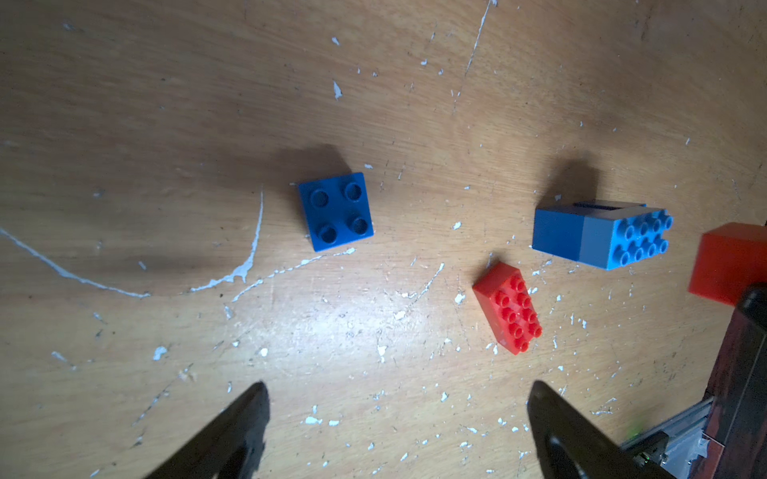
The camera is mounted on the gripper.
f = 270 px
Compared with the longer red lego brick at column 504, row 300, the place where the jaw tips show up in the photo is lower.
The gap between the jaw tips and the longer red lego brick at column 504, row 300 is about 0.13 metres.
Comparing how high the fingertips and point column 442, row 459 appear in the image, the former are higher.
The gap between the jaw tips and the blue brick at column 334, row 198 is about 0.08 metres.
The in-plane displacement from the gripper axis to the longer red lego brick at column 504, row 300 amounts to 0.08 metres right and 0.04 metres down.
